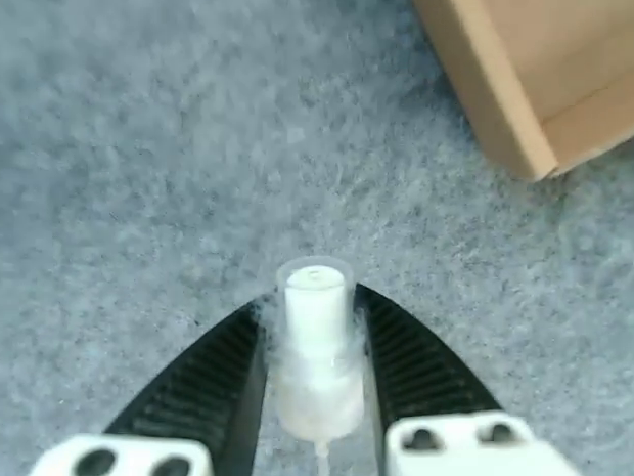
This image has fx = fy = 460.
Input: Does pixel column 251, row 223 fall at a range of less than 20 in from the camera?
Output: yes
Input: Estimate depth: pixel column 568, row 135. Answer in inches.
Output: 4.9
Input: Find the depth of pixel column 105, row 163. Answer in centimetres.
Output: 15.5
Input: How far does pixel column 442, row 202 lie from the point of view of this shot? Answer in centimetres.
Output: 15.6
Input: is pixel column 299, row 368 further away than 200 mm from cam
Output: no
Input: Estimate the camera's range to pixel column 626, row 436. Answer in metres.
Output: 0.182
